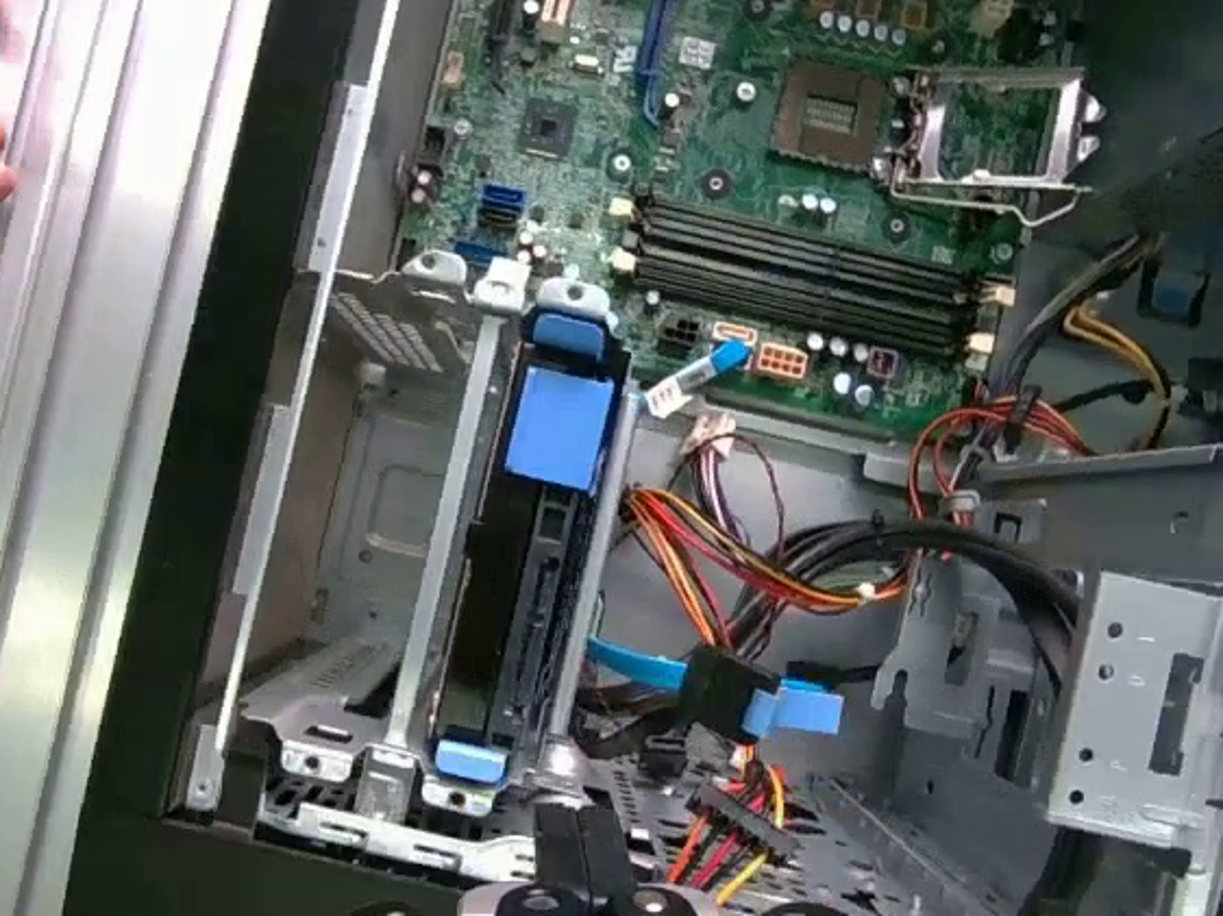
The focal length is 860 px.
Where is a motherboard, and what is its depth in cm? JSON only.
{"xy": [693, 144], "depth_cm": 34.8}
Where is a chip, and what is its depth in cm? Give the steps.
Position in the image: (834, 105)
Edge pixels: (779, 103), (881, 127)
Size in the image = sqrt((881 - 779)^2 + (127 - 103)^2) = 105 px
True size: about 4.2 cm
Distance = focal length * true size / size in the image = 860 * 4.2 / 105 = 34.4 cm
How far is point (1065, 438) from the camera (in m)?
0.304
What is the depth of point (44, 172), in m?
0.371
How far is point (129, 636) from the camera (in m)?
0.192
